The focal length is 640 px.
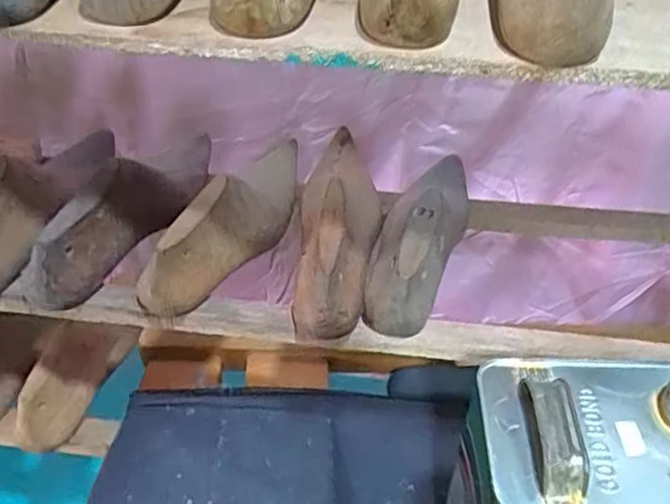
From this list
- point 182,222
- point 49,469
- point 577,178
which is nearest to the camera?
point 182,222

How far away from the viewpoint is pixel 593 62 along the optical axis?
0.345 metres

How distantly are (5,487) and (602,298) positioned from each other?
0.905 metres

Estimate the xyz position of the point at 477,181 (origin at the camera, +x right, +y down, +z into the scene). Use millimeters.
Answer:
(230, -113, 1029)

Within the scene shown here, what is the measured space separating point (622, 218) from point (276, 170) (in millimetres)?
350

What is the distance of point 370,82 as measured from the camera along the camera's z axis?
904mm

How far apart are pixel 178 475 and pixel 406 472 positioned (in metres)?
0.219

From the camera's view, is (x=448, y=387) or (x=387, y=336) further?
(x=448, y=387)

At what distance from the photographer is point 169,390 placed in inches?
26.36

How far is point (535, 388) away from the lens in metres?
0.383

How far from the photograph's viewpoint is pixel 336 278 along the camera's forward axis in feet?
1.566

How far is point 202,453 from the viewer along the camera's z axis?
1.996 feet

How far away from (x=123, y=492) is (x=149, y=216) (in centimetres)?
25.4

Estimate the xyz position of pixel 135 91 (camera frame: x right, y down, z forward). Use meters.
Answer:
(-0.265, -0.212, 0.848)

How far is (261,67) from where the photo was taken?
83.4cm

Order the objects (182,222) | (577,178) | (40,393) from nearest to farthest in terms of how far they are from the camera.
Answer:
(182,222), (40,393), (577,178)

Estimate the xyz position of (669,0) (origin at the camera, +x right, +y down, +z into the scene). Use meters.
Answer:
(0.220, -0.165, 0.418)

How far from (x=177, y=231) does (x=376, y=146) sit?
57.3 centimetres

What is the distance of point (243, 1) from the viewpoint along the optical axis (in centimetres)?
33.8

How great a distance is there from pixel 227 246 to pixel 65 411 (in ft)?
0.856

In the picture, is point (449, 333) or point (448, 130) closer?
point (449, 333)

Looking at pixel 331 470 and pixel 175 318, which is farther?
pixel 331 470

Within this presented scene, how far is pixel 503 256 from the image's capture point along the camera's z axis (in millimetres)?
1051
